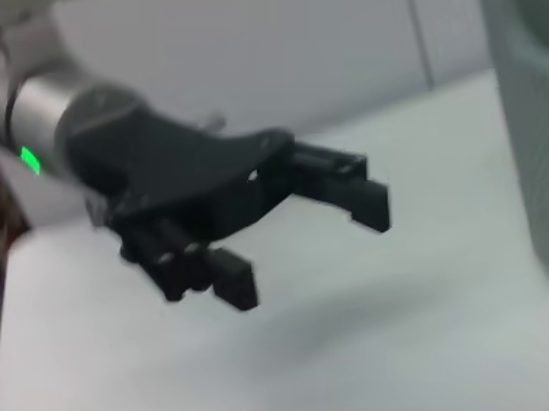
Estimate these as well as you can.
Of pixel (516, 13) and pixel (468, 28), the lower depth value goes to pixel (516, 13).
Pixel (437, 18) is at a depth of 32.4 inches.
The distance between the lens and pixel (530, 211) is 19.0 inches.
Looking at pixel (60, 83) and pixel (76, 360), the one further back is pixel (76, 360).
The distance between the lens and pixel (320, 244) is 24.4 inches.
